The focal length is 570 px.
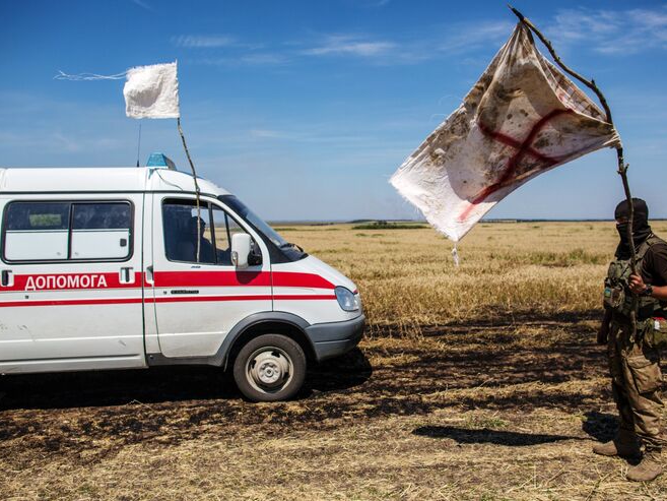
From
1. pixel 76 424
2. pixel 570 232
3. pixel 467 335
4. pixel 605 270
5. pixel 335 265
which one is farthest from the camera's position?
pixel 570 232

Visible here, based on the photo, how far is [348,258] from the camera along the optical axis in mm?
24179

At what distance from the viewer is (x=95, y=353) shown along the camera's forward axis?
19.6ft

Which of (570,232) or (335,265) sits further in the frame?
(570,232)

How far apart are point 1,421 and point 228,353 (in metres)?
2.40

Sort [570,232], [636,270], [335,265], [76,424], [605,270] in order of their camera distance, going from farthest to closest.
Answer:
[570,232], [335,265], [605,270], [76,424], [636,270]

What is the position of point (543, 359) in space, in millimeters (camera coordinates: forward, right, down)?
(7864, 2948, 1524)

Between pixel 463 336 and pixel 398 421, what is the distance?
161 inches

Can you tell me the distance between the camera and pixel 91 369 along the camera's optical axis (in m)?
6.02

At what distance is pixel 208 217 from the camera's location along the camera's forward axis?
6.31 meters

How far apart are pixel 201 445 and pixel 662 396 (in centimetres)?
485

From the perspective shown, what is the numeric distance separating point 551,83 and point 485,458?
3019mm

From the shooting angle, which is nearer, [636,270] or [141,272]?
[636,270]

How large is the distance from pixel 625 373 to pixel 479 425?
61.7 inches

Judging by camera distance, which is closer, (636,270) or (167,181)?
(636,270)

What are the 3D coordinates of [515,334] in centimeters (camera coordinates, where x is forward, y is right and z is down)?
(942, 305, 141)

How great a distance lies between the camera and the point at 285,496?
4167 mm

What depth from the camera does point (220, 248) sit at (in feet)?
20.7

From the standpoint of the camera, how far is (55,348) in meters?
5.93

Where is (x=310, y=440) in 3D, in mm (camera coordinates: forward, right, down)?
(5194, -211, 1734)

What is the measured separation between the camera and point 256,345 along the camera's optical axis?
20.3ft

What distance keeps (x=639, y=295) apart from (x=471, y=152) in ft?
6.04

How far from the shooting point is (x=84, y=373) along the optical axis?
7.76 m
